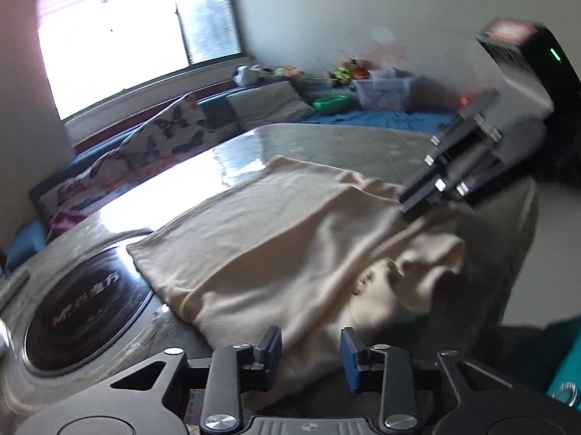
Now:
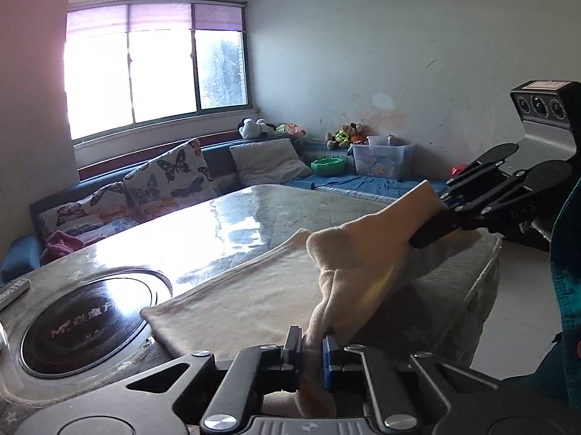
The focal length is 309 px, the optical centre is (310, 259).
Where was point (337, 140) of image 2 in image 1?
[337, 77]
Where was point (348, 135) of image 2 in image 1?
[349, 72]
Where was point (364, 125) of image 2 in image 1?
[365, 60]
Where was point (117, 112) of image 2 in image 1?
[105, 81]
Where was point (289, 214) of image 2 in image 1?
[303, 150]
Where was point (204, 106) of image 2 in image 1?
[195, 61]
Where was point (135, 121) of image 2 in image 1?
[124, 88]
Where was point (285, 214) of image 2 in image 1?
[298, 150]
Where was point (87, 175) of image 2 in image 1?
[83, 149]
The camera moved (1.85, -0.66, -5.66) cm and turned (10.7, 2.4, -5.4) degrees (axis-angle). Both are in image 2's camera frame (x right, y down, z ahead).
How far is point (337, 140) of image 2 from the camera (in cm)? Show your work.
Match in image 1: (337, 77)
Lens distortion: too large to triangulate
Depth by eye ≈ 251.0 cm
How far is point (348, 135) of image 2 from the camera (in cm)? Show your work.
Match in image 1: (349, 72)
Lens distortion: too large to triangulate
Depth by eye ≈ 242.6 cm
